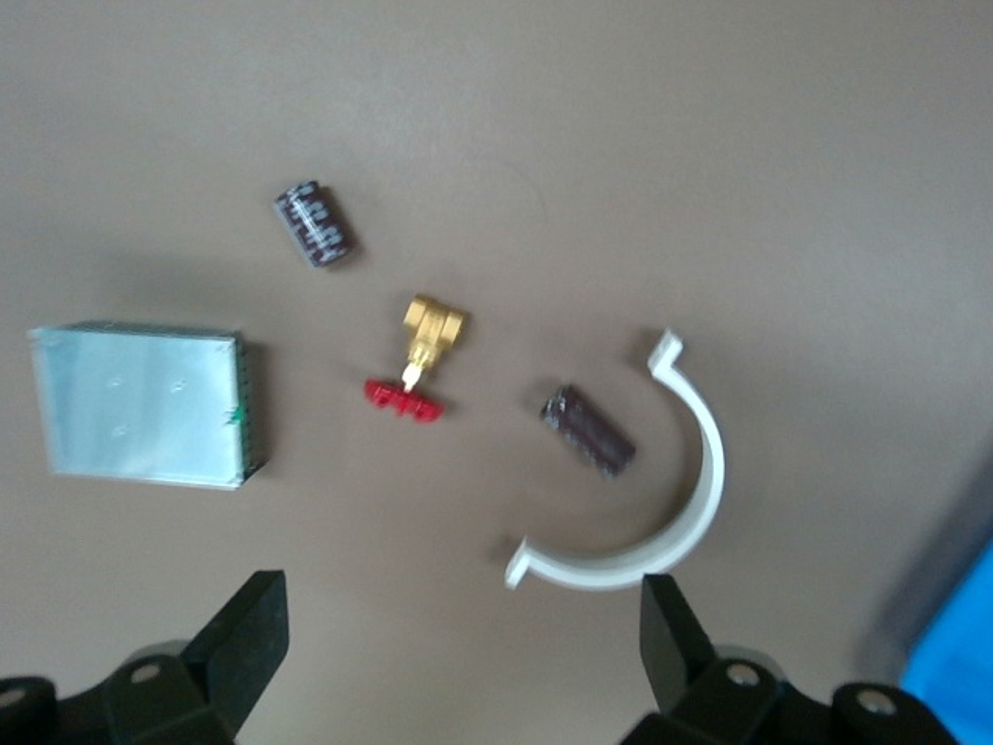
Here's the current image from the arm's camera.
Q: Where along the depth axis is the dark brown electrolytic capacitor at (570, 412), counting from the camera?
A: 39.0 centimetres
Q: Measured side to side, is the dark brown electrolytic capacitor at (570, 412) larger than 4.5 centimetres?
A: No
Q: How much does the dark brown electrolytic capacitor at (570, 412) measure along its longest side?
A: 6.6 centimetres
